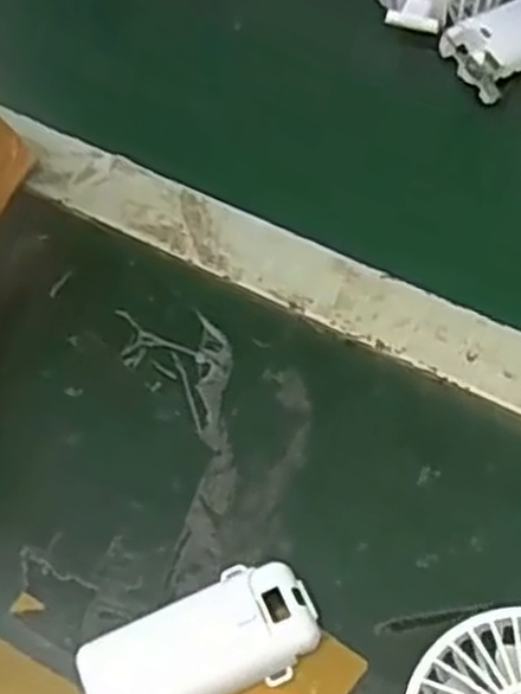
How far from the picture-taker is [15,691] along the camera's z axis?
0.376 metres

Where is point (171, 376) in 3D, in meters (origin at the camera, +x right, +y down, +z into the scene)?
(-0.042, 0.015, 0.451)

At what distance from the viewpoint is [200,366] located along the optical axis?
45.0 centimetres

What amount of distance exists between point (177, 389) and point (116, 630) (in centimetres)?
12.1

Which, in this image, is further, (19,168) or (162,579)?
(19,168)

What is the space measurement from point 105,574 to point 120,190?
0.211 m

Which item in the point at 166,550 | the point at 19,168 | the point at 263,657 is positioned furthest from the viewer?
the point at 19,168

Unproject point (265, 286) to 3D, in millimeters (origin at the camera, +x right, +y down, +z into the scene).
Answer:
(3, -30, 468)

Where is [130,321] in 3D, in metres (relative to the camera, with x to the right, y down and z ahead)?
(-0.063, -0.012, 0.468)

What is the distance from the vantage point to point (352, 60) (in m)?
0.562

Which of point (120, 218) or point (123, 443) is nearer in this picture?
point (123, 443)

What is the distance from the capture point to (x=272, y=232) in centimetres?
48.2

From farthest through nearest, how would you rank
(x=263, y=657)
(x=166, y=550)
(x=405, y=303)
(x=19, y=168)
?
1. (x=19, y=168)
2. (x=405, y=303)
3. (x=166, y=550)
4. (x=263, y=657)

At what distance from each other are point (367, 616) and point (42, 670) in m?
0.136

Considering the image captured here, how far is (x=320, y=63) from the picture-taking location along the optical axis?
1.846 feet

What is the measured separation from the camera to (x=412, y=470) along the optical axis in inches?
16.13

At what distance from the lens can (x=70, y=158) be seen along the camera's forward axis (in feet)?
1.711

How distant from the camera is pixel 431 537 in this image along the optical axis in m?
0.393

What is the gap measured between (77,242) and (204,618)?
0.215 m

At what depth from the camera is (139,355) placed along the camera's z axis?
0.458 meters

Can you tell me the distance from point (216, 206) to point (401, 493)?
18.6 centimetres

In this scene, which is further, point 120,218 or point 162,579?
point 120,218

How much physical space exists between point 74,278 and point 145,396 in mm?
78
